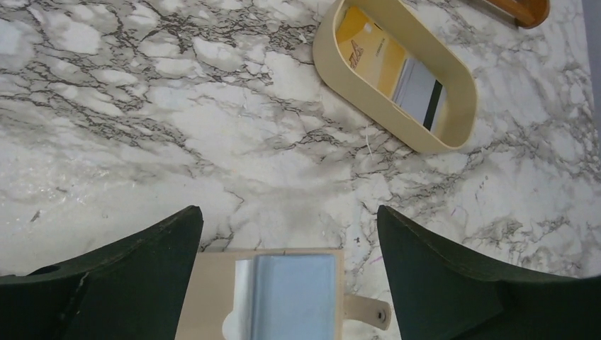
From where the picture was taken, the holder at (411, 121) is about 28 cm away.
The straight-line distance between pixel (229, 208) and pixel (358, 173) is 13 cm.
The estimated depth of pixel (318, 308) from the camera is 26 cm.
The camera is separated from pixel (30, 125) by 18 cm.
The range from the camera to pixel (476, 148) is 40 cm.
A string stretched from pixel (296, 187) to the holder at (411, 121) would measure 12 cm.
